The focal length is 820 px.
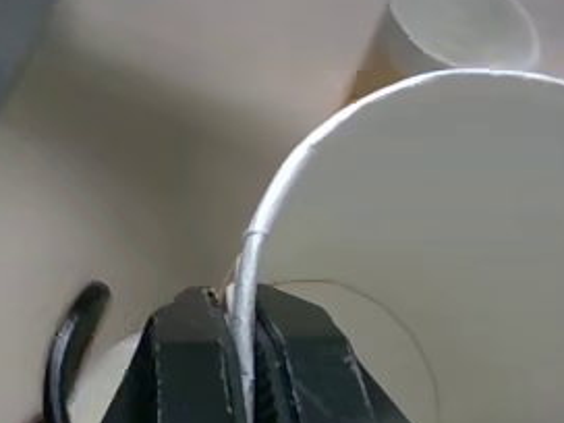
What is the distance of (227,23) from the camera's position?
44.5cm

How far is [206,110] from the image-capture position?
40.5 centimetres

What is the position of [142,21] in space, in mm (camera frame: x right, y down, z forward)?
(-73, -99, 423)

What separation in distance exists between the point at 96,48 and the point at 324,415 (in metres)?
0.360

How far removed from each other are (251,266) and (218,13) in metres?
0.380

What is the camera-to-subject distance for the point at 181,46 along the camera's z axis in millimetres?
423

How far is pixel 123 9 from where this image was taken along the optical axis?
1.388 ft

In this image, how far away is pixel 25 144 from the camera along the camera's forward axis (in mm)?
352

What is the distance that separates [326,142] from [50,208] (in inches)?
10.45

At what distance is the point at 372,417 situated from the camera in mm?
69

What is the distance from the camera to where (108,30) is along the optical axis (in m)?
0.411

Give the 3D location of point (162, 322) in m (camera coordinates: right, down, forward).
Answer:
(-0.011, 0.011, 0.078)

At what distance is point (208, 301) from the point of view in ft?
0.278

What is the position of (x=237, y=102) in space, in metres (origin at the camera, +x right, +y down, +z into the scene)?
(-0.023, -0.055, 0.415)

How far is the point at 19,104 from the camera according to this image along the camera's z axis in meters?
0.363

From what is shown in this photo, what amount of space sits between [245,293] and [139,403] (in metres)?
0.018
